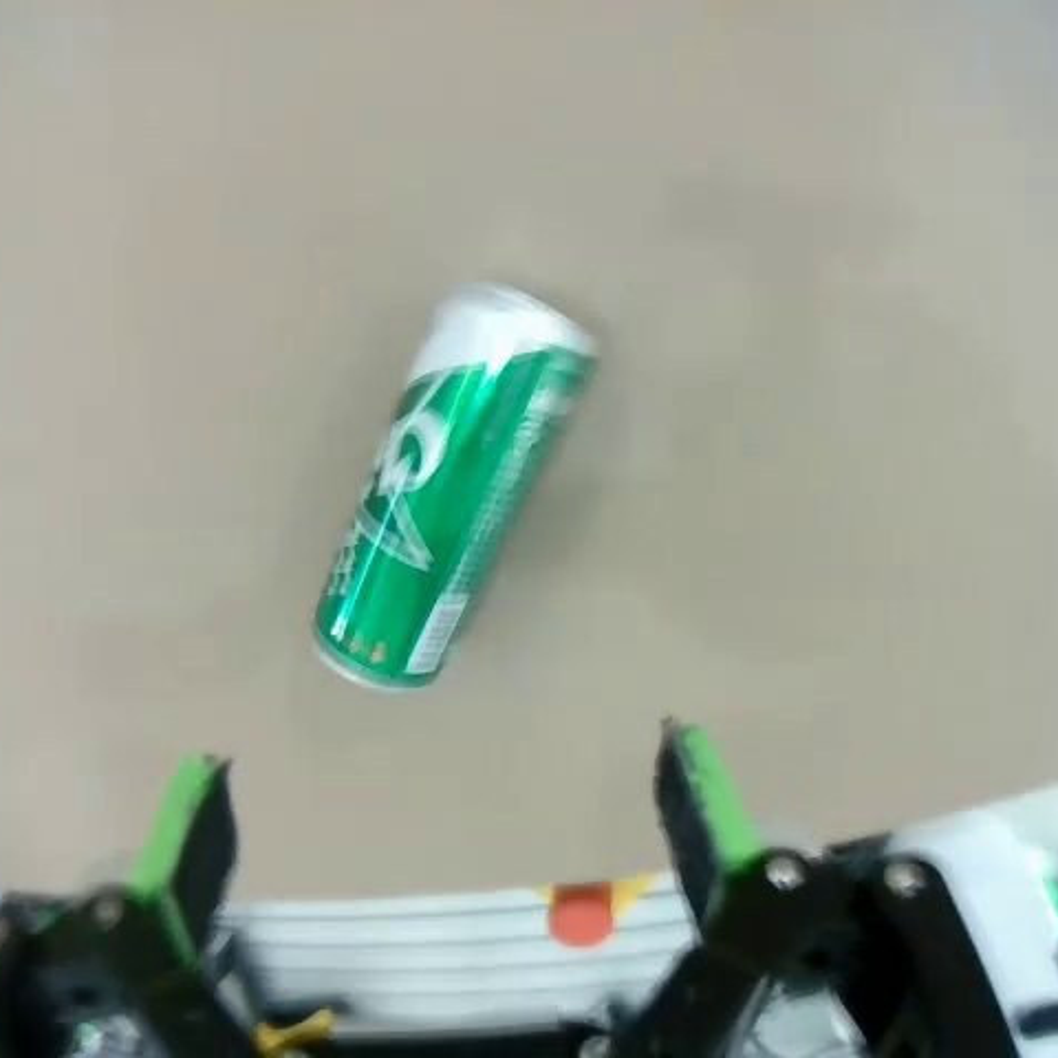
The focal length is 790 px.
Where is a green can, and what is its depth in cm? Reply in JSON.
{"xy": [501, 364], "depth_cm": 23.5}
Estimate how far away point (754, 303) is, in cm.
25.8
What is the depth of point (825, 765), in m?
0.306
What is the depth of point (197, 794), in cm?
12.3
